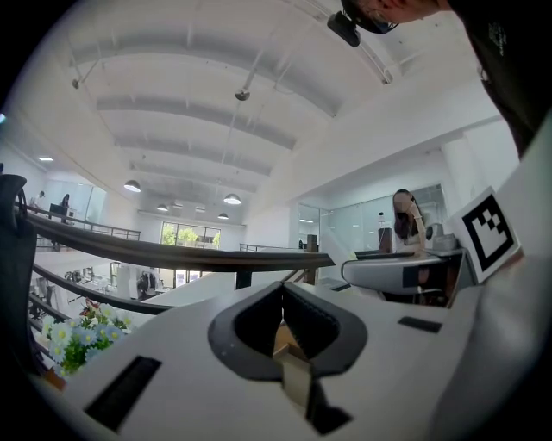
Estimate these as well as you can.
The camera's distance to point (307, 222) comes out to 4.5 m.
In the real scene, point (234, 173) and point (356, 172) are separated by 4.3 m, point to point.
Looking through the camera, point (167, 169) is about 4.1 m away.
In this image, the depth of point (194, 203) is roughly 5.6 m.
The estimated depth of point (356, 172) from the camera is 1.9 m.
